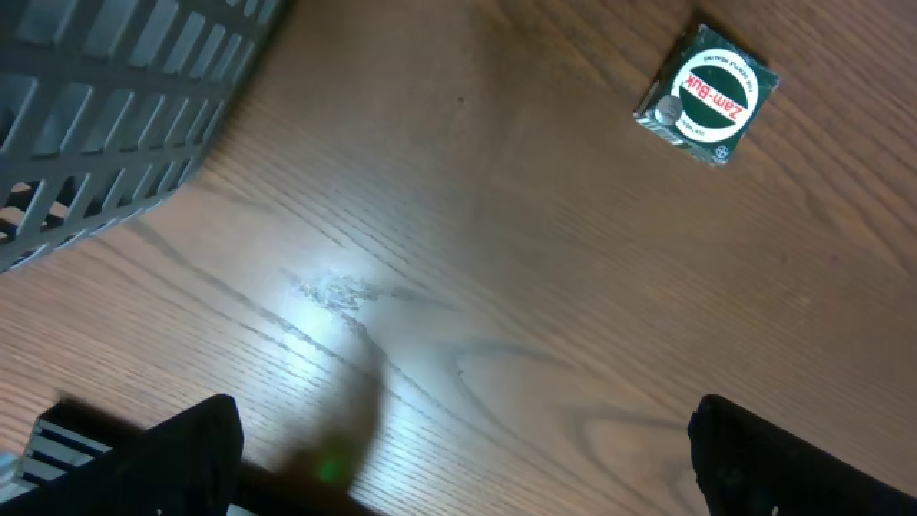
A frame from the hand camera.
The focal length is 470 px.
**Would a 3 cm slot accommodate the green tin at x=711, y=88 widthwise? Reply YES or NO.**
NO

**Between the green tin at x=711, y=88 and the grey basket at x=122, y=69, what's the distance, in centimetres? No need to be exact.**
30 cm

